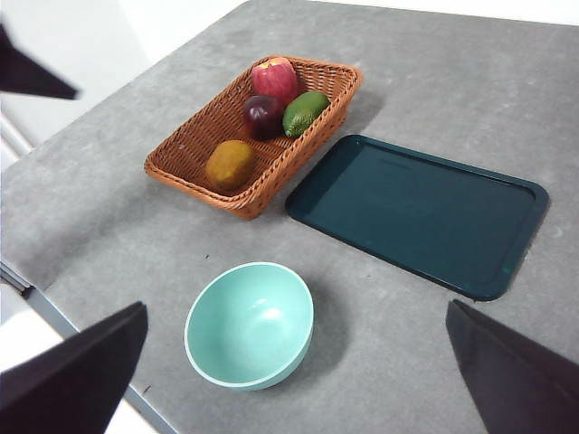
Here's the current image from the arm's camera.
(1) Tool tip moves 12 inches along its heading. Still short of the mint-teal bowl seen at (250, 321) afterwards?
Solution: no
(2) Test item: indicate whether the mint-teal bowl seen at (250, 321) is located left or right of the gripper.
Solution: left
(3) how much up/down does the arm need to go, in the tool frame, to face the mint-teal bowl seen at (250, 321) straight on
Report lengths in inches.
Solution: down by 7.1 inches
